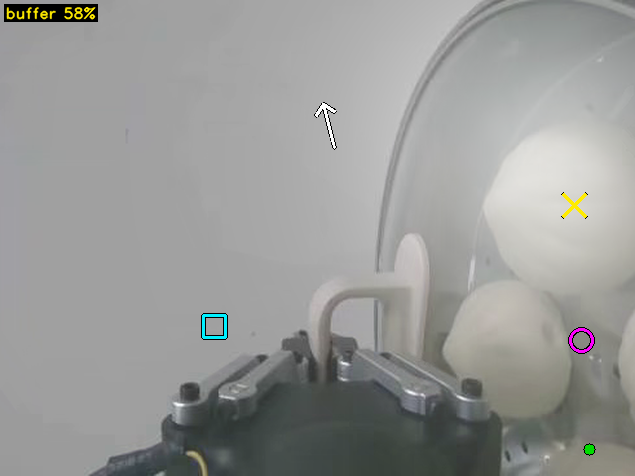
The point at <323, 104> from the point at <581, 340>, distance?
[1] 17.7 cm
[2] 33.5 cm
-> [2]
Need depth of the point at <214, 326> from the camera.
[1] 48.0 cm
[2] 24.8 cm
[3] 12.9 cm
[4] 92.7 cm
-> [1]
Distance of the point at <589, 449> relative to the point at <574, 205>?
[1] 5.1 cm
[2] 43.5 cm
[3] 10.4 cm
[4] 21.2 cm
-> [3]
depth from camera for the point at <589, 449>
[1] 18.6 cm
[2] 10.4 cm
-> [1]
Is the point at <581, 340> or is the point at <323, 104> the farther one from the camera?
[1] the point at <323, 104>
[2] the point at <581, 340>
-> [1]
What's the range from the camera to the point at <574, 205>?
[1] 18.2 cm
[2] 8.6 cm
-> [1]
